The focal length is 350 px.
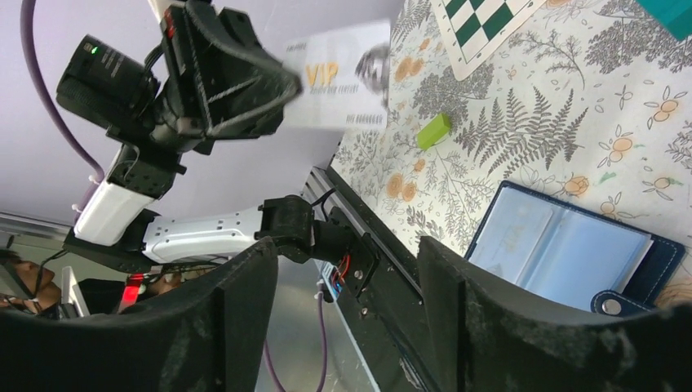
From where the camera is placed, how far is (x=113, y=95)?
0.970 ft

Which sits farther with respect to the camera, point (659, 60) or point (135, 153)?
point (135, 153)

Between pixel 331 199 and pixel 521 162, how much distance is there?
409 mm

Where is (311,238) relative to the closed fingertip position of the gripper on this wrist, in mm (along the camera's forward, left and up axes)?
(376, 56, -39)

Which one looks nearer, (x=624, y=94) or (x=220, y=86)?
(x=220, y=86)

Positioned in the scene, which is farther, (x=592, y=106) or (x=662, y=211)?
(x=592, y=106)

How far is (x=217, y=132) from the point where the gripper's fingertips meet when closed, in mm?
156

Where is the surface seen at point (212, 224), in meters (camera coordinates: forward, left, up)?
(0.530, 0.206, -0.036)

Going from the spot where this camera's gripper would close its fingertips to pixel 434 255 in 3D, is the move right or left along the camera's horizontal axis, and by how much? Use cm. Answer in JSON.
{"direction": "right", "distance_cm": 3.0}

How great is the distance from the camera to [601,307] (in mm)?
224

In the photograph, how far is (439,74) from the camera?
0.51m

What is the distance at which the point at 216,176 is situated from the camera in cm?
78.4

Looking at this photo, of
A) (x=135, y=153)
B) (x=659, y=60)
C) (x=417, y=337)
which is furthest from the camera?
(x=417, y=337)

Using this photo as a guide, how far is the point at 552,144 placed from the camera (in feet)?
1.06

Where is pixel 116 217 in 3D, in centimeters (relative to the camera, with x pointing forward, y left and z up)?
(44.7, 29.8, -2.2)

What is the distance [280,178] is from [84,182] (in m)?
0.39

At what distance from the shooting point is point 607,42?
12.04 inches

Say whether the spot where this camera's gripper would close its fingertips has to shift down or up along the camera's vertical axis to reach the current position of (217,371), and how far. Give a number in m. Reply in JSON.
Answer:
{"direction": "down", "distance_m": 0.023}

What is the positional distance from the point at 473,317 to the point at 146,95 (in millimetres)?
334

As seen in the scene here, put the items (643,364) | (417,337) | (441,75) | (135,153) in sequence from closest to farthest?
(643,364)
(135,153)
(417,337)
(441,75)

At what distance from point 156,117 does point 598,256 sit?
37.9 centimetres

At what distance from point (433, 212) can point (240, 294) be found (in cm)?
36.5

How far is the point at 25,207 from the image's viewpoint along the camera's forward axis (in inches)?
26.78

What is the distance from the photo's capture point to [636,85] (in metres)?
0.28

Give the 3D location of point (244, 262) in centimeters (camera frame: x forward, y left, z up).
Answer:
(10.9, 3.3, -1.9)

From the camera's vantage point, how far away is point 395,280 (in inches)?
18.22

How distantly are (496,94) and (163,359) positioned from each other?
1.390 feet
